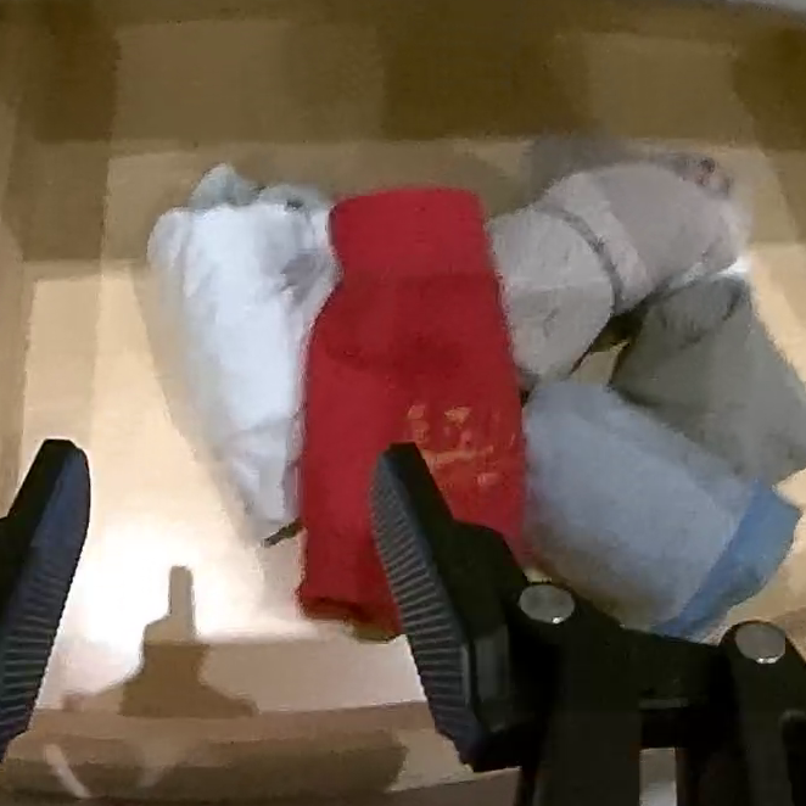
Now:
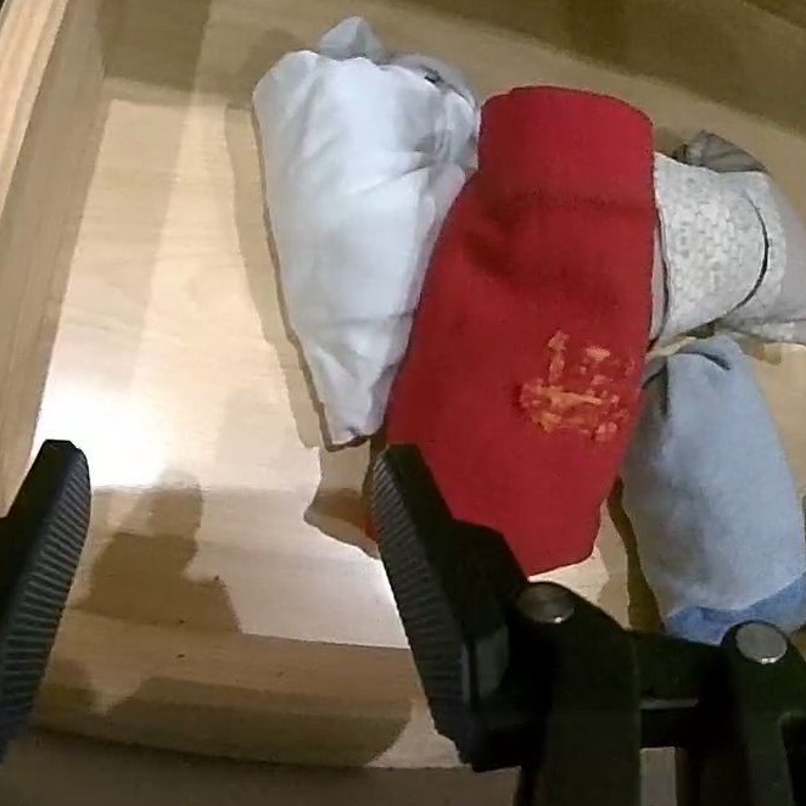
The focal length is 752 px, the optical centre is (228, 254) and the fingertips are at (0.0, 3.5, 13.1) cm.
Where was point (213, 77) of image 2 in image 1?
[118, 242]
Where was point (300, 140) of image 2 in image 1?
[182, 287]
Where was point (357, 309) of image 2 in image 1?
[252, 420]
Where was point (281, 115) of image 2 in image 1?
[166, 268]
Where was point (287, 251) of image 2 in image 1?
[193, 382]
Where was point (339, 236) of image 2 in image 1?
[226, 362]
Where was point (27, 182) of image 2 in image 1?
out of view
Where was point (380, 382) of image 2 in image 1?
[287, 478]
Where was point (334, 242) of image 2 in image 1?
[224, 368]
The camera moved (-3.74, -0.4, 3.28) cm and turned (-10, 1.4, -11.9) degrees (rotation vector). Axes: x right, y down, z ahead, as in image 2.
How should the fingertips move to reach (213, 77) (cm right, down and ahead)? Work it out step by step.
Match in image 1: (118, 242)
Lens distortion: small
With the camera's turn undone = (118, 242) rotated by (10, -1.4, 11.9) degrees = (116, 84)
Parallax in x = 116 − 213 = -97 px
Pixels from centre = 116 − 228 = -112 px
Depth = (focal length × move right − pixels from centre × move ahead) ÷ parallax = (752 × (-3.74) − (-112) × 3.28) ÷ (-97) = (-2812.48 − (-367.36)) ÷ (-97) = -2445.12 ÷ (-97) = 25.2 cm
Right of the camera ≈ -0.5 cm
Down from the camera ≈ -6.1 cm
From the fingertips = (right, down, depth) − fingertips = (-0.5, -6.1, 25.2) − (0.0, 3.5, 13.1) = (-0.5, -9.6, 12.1) cm
Between the fingers? no
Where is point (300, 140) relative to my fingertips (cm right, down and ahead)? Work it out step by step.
Match in image 1: (182, 287)
Lens distortion: small
With the camera's turn undone = (182, 287) rotated by (10, -1.4, 11.9) degrees = (171, 144)
Parallax in x = 171 − 300 = -129 px
Pixels from centre = 171 − 228 = -57 px
Depth = (focal length × move right − pixels from centre × move ahead) ÷ parallax = (752 × (-3.74) − (-57) × 3.28) ÷ (-129) = (-2812.48 − (-186.96)) ÷ (-129) = -2625.52 ÷ (-129) = 20.4 cm
Right of the camera = (x − centre x) × depth ÷ focal length = (300 − 228) × 20.4 ÷ 752 = 2.0 cm
Down from the camera = (y − centre y) × depth ÷ focal length = (140 − 254) × 20.4 ÷ 752 = -3.1 cm
From the fingertips = (right, down, depth) − fingertips = (2.0, -3.1, 20.4) − (0.0, 3.5, 13.1) = (2.0, -6.6, 7.3) cm
Between the fingers? no
